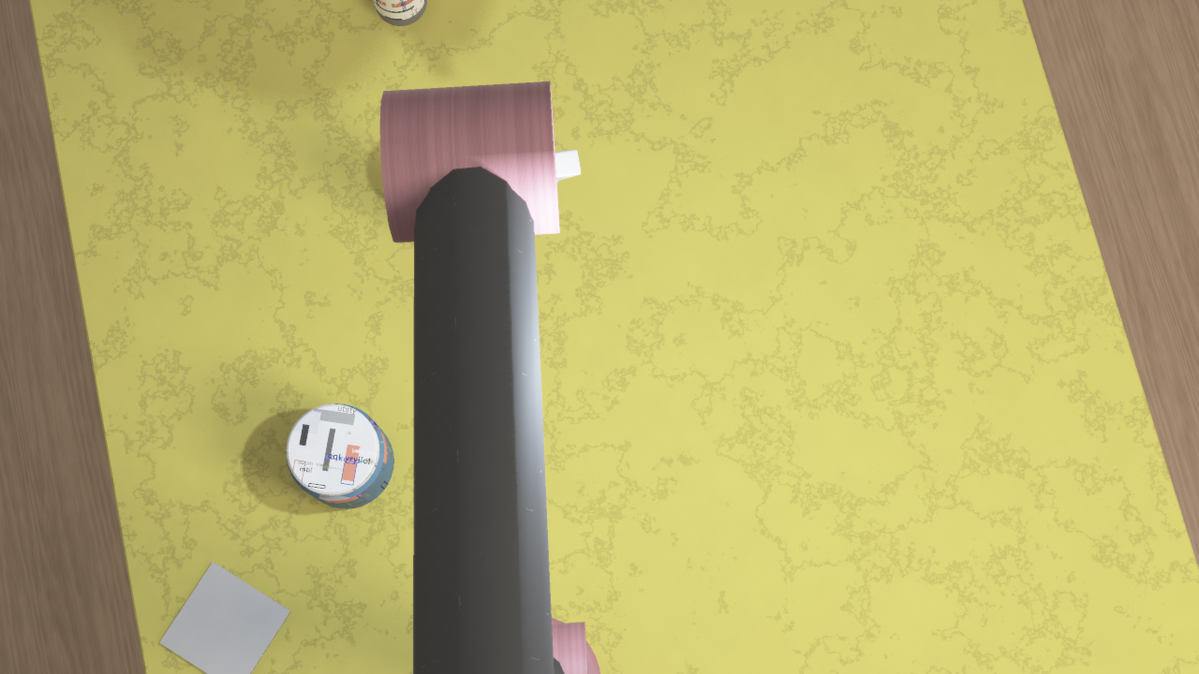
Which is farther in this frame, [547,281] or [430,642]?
[547,281]

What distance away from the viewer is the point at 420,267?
89.6 cm

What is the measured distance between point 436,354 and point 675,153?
2.373 feet

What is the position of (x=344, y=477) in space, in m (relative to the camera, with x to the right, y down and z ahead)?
(-0.219, 0.121, 1.376)

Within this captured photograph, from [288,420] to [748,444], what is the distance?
1.397 feet

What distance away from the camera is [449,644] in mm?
770

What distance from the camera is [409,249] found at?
4.972 feet

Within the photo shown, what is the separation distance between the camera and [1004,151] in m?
1.536

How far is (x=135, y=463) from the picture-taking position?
57.99 inches

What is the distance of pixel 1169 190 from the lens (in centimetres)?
225.3

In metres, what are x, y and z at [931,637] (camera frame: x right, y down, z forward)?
(0.299, 0.271, 1.441)

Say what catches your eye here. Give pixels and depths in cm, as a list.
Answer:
- jar (340,456): 138.0 cm

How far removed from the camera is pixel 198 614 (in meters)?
1.441

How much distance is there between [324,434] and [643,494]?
297 mm

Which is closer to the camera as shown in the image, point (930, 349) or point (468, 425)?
point (468, 425)

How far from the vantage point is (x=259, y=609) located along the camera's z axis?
144.2 centimetres

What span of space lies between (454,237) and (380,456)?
547 mm

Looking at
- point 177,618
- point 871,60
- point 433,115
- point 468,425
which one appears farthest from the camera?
point 871,60
